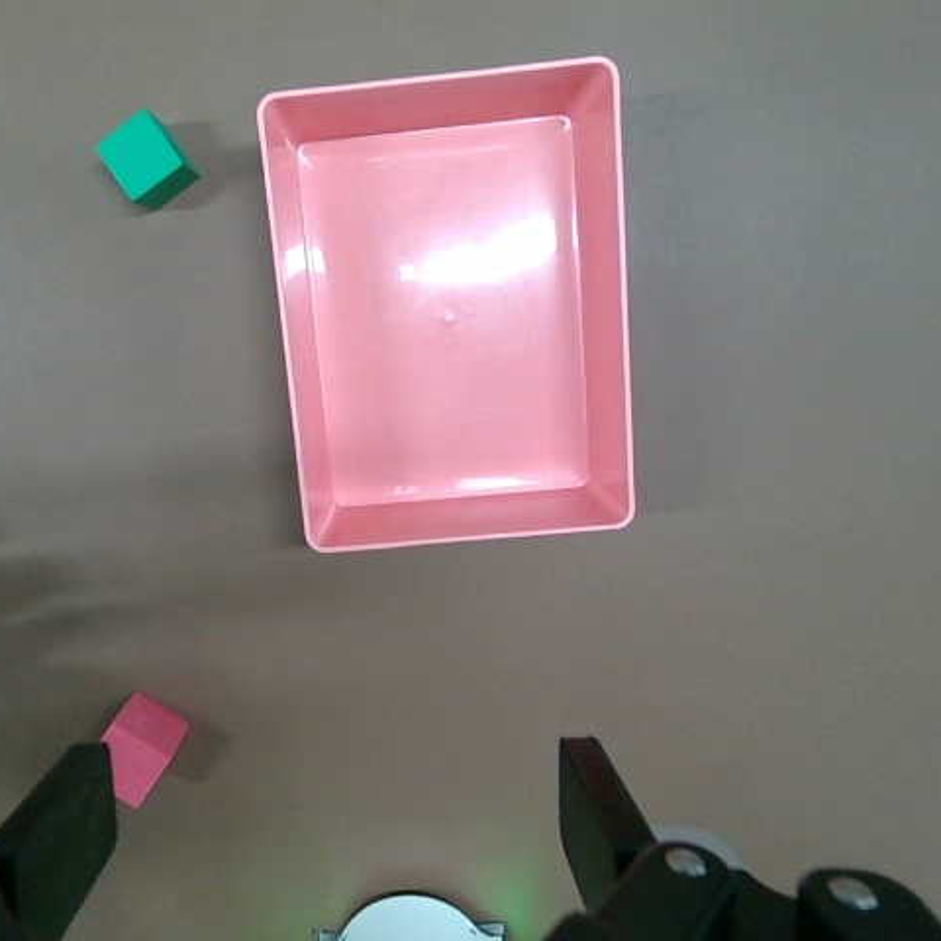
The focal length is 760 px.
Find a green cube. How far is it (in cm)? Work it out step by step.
Pixel: (144, 157)
Endpoints: (117, 182), (176, 140)
Span in pixels = sqrt((176 - 117)^2 + (182 - 140)^2) = 72 px
Real span ≈ 5.4 cm
Distance = focal length * real span / span in pixels = 760 * 5.4 / 72 = 57.0 cm
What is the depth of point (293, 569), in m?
0.672
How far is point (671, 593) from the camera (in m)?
0.661
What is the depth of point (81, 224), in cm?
61.8
